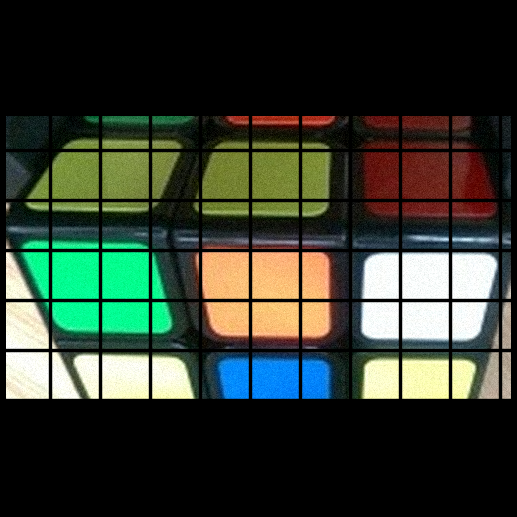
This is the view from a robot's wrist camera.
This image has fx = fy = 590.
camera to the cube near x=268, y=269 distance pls 5.9 cm
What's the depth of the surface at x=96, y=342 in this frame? 7.0 cm
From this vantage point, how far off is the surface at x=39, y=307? 6.8 cm
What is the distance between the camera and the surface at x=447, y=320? 6.1 cm
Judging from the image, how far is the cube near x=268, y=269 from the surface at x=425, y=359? 2.2 cm
